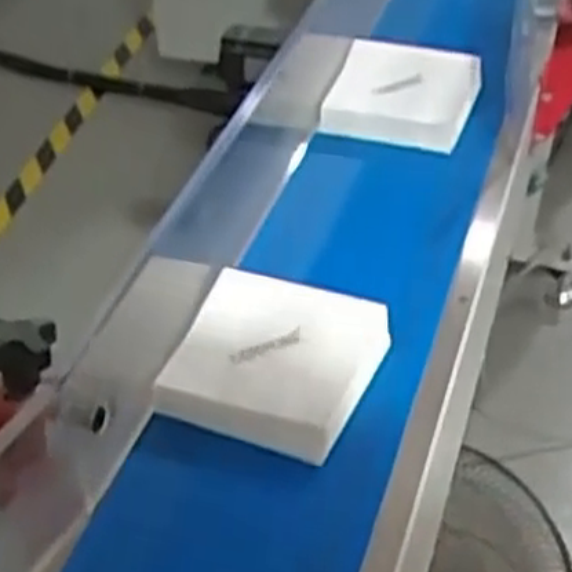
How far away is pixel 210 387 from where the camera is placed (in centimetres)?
61.6

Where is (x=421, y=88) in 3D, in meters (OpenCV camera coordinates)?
(0.117, -0.170, 0.910)

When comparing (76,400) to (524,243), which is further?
(524,243)

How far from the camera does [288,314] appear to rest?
0.66m

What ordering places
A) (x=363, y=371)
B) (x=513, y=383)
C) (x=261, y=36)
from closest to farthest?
(x=363, y=371)
(x=261, y=36)
(x=513, y=383)

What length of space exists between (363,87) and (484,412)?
89.7 cm

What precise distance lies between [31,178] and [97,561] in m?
2.03

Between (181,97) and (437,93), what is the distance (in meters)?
1.81

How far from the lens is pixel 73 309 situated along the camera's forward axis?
2029 millimetres

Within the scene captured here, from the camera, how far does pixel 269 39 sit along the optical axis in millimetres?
1160

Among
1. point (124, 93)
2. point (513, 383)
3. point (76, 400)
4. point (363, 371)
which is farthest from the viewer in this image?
point (124, 93)

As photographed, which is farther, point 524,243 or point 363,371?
point 524,243

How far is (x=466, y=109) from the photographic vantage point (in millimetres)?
933

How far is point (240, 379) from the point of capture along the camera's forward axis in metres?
0.62

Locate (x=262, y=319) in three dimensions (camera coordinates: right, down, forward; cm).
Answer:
(-1.5, 2.1, 65.6)

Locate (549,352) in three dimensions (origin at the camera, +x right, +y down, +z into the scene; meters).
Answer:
(0.460, 0.116, 1.801)

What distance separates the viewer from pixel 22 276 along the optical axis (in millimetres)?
2051

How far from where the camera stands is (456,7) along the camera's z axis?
1.15m

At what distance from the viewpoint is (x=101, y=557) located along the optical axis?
0.57 m

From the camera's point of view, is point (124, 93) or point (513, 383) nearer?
point (513, 383)

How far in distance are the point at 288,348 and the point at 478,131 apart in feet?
1.35

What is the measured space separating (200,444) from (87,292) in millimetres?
1454

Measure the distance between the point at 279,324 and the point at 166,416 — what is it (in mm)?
93
